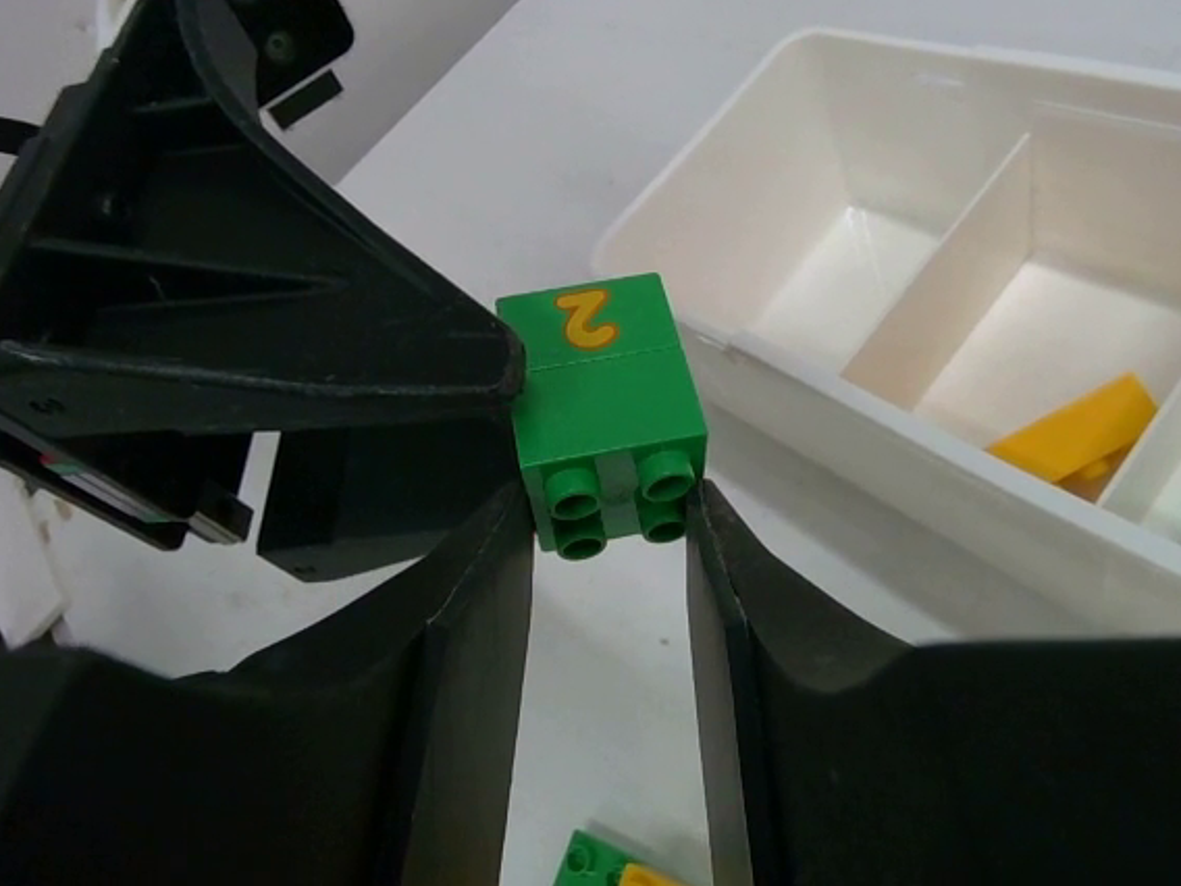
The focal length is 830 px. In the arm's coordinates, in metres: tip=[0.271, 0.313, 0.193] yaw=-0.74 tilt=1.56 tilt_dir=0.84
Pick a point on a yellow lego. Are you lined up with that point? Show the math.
Yellow lego: pixel (1078, 441)
Spot straight below the gripper: (611, 501)
Offset right in the image ≈ 0.097 m
Offset up in the image ≈ 0.068 m
Image right, in the arm's axes = (cos(yaw), sin(yaw)) = (cos(-0.74), sin(-0.74)) = (0.738, -0.674)
Image up, in the arm's axes = (-sin(yaw), cos(yaw)) = (0.674, 0.738)
Move = offset right × image right + offset up × image up = 0.097 × (0.738, -0.674) + 0.068 × (0.674, 0.738) = (0.117, -0.015) m
Goal = tip + move = (0.271, 0.313) + (0.117, -0.015) = (0.388, 0.298) m
Length of the move = √(0.117² + (-0.015)²) = 0.118 m
Lined up (within 0.02 m)? 0.118 ≥ 0.02, so no
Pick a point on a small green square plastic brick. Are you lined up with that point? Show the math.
Small green square plastic brick: pixel (610, 425)
Spot straight below the gripper: (611, 501)
Offset right in the image ≈ 0.008 m
Offset up in the image ≈ 0.002 m
Image right, in the arm's axes = (cos(yaw), sin(yaw)) = (cos(-0.74), sin(-0.74)) = (0.738, -0.674)
Image up, in the arm's axes = (-sin(yaw), cos(yaw)) = (0.674, 0.738)
Move = offset right × image right + offset up × image up = 0.008 × (0.738, -0.674) + 0.002 × (0.674, 0.738) = (0.007, -0.004) m
Goal = tip + move = (0.271, 0.313) + (0.007, -0.004) = (0.278, 0.309) m
Length of the move = √(0.007² + (-0.004)²) = 0.008 m
Lined up (within 0.02 m)? 0.008 < 0.02, so yes
